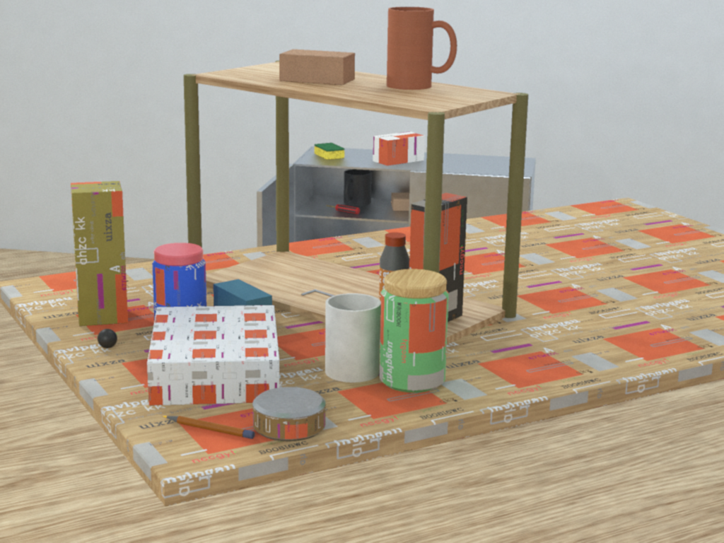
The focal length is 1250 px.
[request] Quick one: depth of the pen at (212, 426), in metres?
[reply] 1.45 m
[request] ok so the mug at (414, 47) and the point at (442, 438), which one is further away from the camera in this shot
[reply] the mug at (414, 47)
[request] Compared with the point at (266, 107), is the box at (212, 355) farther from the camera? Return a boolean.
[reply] false
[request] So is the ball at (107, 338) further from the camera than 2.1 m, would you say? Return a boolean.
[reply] false
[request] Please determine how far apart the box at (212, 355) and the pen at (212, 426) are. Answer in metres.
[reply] 0.11 m
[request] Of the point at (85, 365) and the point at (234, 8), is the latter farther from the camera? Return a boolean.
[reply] true
